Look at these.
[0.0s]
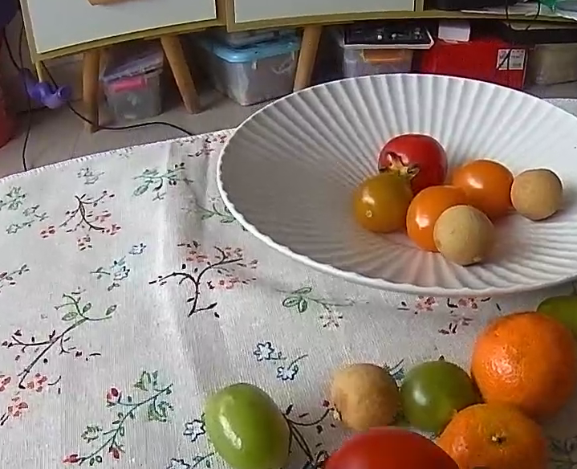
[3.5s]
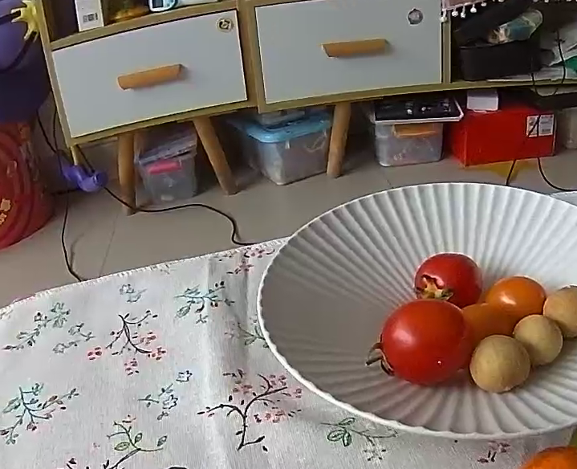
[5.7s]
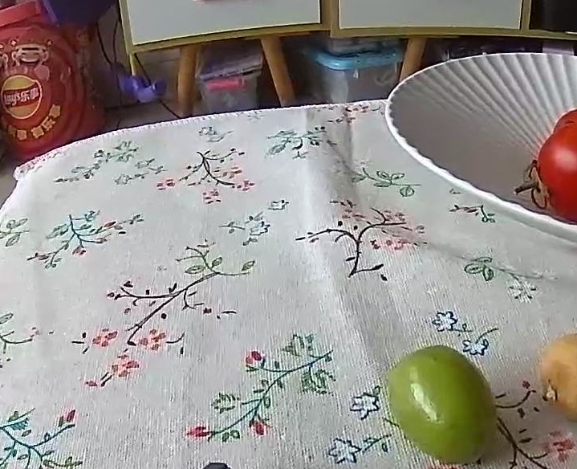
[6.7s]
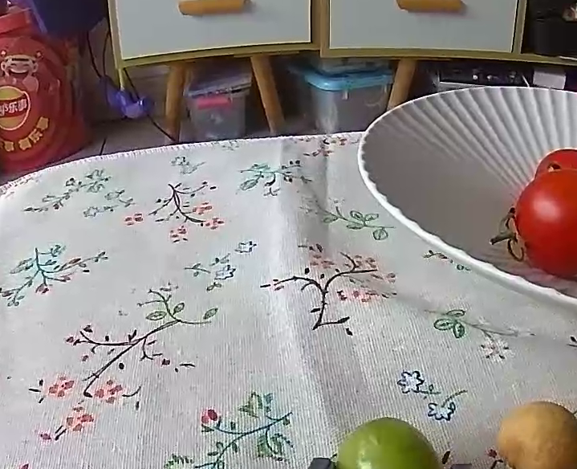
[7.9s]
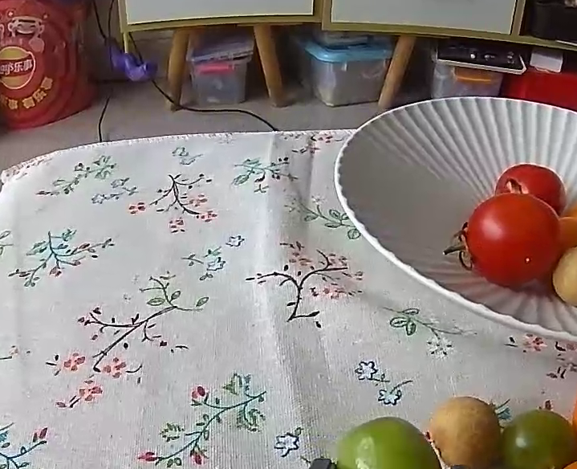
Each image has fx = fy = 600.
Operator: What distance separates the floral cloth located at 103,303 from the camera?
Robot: approximately 266 mm
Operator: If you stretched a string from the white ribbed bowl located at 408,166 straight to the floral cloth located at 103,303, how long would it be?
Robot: approximately 163 mm
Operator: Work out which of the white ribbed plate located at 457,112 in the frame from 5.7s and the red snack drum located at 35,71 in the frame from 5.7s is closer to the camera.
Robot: the white ribbed plate
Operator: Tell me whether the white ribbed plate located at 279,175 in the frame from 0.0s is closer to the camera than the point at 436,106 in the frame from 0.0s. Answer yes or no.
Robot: yes
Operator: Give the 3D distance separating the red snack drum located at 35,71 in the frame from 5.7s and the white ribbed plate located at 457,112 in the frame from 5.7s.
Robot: approximately 1073 mm
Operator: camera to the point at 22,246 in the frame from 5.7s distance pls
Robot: approximately 273 mm
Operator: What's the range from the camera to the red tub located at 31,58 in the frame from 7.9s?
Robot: approximately 1130 mm
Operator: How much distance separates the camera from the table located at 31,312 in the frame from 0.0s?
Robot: approximately 278 mm
